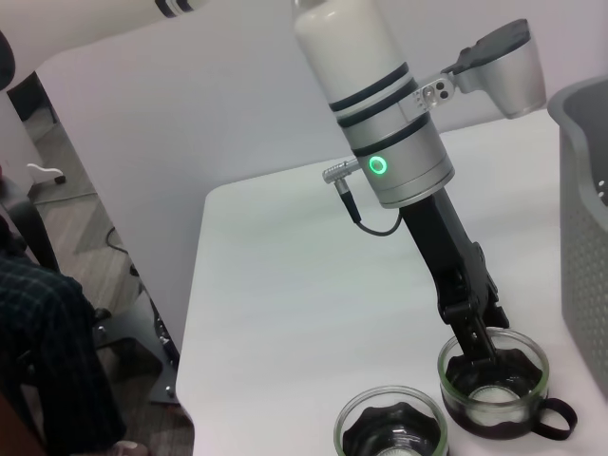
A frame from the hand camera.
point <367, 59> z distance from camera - 330 millimeters
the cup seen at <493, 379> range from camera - 443 millimeters
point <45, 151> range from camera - 3711 millimeters
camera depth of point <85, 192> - 3060 millimeters
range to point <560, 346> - 465 millimeters
